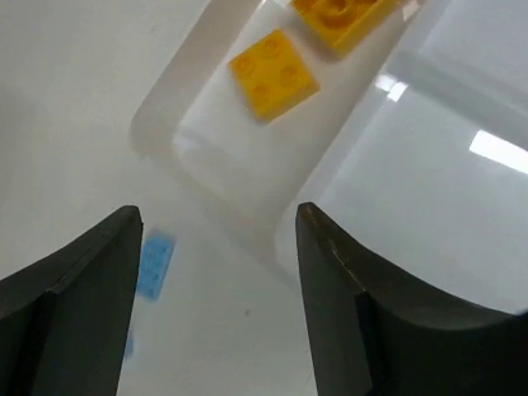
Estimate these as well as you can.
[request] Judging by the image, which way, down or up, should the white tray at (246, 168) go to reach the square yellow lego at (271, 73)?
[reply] Up.
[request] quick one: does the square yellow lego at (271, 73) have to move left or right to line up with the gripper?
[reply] Left.
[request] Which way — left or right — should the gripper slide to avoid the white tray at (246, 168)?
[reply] Left.
